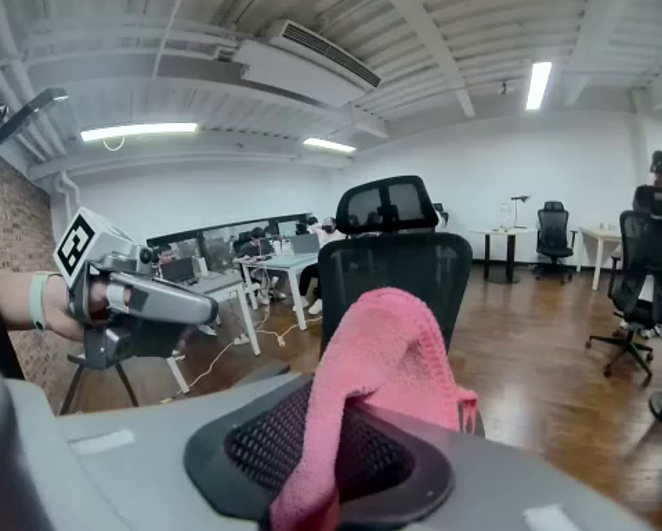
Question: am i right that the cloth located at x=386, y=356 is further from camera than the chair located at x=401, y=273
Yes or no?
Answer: no

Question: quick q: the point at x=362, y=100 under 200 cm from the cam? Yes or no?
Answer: no

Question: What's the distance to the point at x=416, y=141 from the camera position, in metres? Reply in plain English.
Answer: The distance between the lens and the point at x=416, y=141 is 3.560 m.

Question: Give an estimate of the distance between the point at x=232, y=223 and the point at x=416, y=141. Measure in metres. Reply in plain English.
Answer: The 3D distance between the point at x=232, y=223 and the point at x=416, y=141 comes to 3.812 m.

